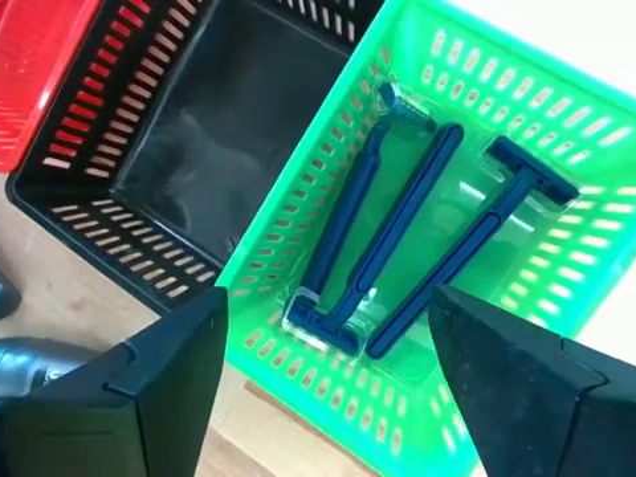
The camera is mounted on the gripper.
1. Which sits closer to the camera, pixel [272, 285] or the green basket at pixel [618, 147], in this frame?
green basket at pixel [618, 147]
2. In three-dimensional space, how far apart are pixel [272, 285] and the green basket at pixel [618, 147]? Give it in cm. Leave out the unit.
15.1
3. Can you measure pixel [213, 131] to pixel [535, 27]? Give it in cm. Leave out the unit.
15.9
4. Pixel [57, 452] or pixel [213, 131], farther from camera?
pixel [213, 131]
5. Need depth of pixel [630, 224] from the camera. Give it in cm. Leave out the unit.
14.6
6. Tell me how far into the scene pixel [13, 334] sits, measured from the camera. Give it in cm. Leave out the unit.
25.3
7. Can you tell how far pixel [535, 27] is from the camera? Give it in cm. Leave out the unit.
19.6
